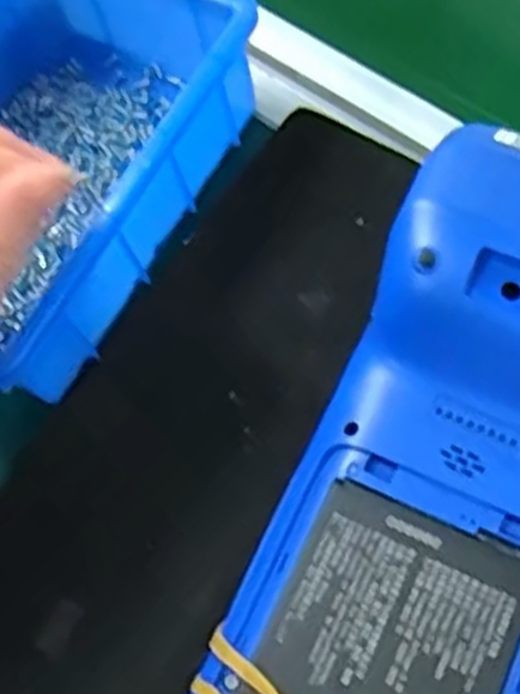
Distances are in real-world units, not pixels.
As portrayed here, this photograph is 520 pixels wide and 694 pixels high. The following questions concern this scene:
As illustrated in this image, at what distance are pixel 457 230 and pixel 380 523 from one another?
79mm

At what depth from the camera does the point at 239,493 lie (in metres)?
0.269

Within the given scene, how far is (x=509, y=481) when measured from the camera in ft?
0.784

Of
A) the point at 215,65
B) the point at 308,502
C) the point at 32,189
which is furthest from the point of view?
the point at 215,65

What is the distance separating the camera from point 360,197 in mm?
299

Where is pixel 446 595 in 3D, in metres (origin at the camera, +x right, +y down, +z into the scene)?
(0.047, 0.062, 0.234)

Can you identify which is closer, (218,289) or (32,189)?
(32,189)

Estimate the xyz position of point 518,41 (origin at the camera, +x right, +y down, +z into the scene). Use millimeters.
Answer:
(248, -293, 838)

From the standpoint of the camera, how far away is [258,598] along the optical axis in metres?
0.245

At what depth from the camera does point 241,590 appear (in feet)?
0.818

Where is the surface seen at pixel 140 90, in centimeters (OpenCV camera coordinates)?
(-4.4, -9.5, 33.5)

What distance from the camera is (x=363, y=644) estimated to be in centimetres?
23.3

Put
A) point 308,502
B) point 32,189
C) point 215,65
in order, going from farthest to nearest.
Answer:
point 215,65 → point 308,502 → point 32,189

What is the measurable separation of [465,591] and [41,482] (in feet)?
0.430

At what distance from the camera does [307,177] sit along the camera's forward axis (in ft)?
1.007

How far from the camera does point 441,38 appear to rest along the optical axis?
821 millimetres

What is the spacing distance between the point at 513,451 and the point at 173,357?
110mm

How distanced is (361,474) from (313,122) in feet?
0.422

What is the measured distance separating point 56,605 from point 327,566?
80 mm

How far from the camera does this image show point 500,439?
0.242 m

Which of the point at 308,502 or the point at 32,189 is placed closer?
the point at 32,189

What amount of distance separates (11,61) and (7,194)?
12.6 cm
